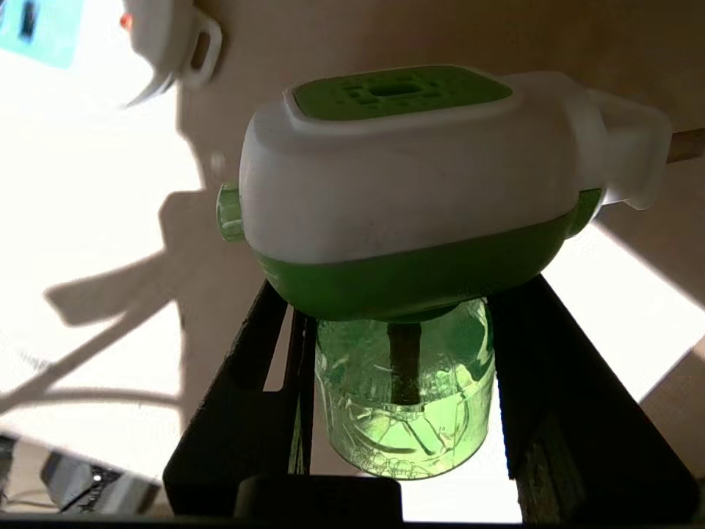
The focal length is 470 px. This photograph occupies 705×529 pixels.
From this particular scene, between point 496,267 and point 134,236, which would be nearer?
point 496,267

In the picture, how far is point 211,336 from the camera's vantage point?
0.166m

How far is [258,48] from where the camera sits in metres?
0.139

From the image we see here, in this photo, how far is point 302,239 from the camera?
68 mm

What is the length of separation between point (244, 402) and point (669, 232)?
17.3 cm

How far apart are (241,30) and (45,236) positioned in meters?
0.085

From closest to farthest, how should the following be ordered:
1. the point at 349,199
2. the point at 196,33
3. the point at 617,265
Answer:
the point at 349,199 < the point at 196,33 < the point at 617,265

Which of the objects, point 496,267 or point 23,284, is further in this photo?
point 23,284

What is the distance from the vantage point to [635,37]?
151mm

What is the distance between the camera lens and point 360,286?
72mm

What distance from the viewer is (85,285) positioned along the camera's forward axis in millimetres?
154

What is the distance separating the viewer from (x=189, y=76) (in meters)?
0.138

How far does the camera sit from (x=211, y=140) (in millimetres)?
144

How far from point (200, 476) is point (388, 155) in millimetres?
51

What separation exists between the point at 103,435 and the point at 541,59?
0.200 metres

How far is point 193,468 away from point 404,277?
4.0 cm

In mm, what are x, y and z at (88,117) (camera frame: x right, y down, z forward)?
(-75, -41, 135)

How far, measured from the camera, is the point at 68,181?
0.456 feet

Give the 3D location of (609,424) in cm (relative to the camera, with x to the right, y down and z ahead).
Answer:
(3.7, 2.3, 6.7)

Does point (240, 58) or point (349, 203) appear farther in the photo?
point (240, 58)

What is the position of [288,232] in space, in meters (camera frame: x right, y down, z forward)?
(-0.009, -0.005, 0.069)

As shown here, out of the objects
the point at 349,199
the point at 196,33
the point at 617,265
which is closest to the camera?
the point at 349,199

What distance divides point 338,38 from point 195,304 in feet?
0.316
